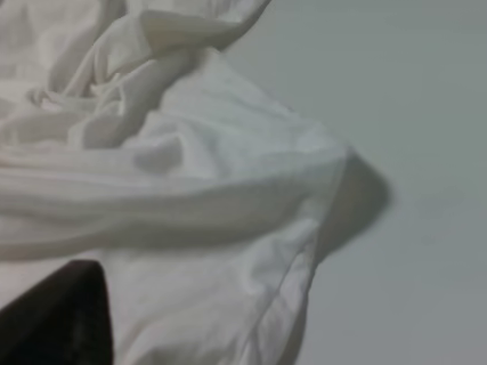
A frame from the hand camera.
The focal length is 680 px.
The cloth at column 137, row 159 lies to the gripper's left.
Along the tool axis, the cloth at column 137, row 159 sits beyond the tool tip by 31.1 cm.
